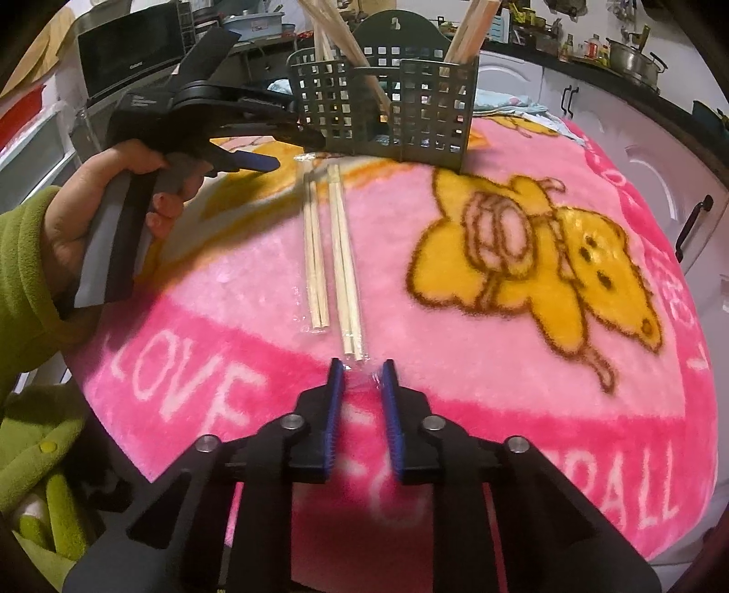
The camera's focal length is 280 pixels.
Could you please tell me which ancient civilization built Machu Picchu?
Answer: Machu Picchu was built by the Inca civilization.
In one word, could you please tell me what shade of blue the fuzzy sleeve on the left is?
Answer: Green
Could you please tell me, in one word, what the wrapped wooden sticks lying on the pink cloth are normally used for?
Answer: Eating
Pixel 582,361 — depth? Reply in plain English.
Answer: Close to 11.5 cm.
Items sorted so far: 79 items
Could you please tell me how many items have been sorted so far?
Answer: So far, 79 items have been sorted.
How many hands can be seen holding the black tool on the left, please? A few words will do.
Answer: Just one hand
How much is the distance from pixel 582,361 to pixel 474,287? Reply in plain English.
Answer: Roughly 7.8 cm.
